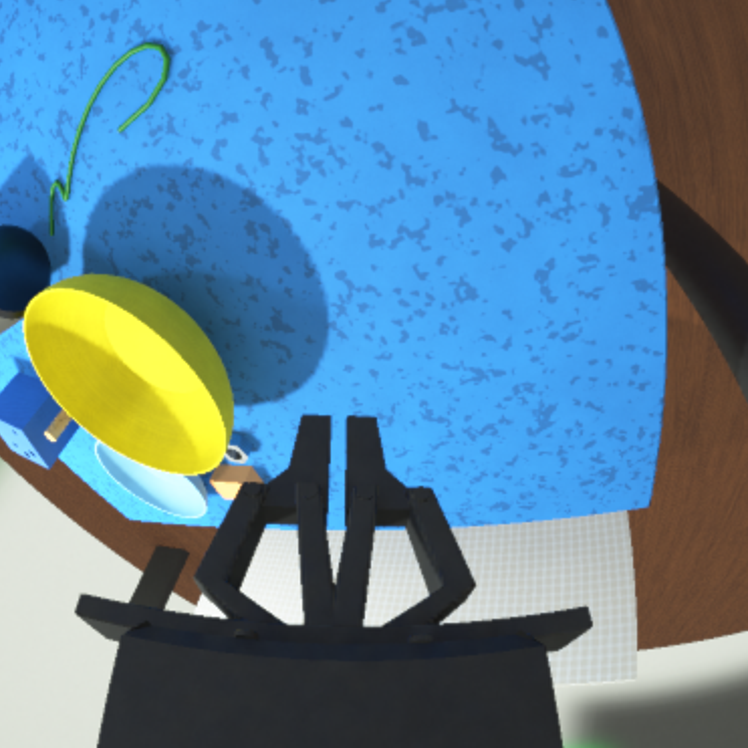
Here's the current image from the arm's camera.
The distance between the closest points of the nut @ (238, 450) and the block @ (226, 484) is 2.3 cm.
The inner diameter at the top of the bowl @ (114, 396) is 17.1 cm.
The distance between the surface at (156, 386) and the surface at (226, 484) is 12.2 cm.
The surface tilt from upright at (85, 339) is 49°.
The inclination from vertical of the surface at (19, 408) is 0°.
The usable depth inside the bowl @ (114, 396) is 5.4 cm.
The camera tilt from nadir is 44°.
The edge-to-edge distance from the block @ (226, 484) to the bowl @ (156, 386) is 7.5 cm.
